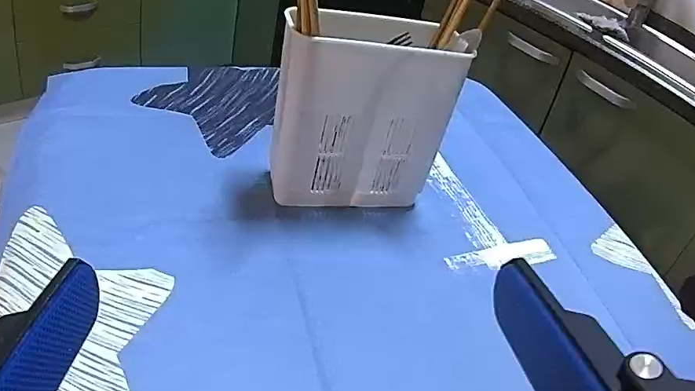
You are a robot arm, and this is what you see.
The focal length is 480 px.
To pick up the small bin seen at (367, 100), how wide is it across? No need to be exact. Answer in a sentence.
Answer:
Width-wise, the small bin seen at (367, 100) comes in at 14cm.
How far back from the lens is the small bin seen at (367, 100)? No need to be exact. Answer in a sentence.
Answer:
The small bin seen at (367, 100) is at a depth of 35cm.
